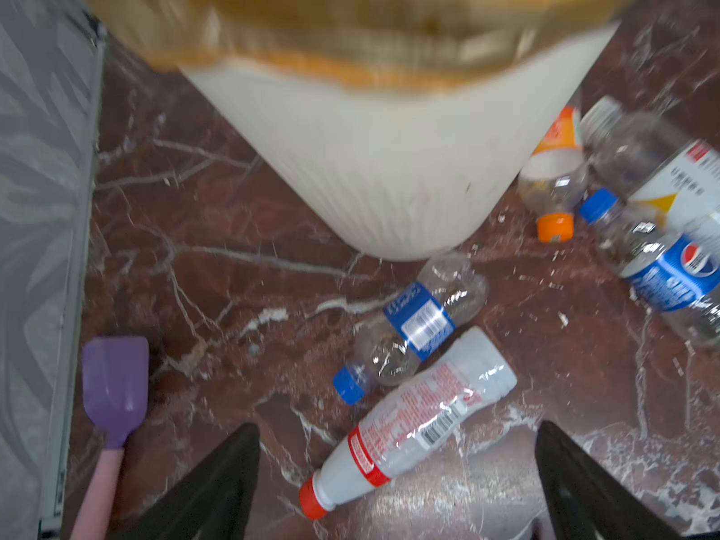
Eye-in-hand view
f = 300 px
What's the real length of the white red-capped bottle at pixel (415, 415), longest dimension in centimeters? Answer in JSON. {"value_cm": 20.4}
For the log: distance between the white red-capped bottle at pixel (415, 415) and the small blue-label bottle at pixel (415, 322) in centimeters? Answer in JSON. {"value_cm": 6.8}
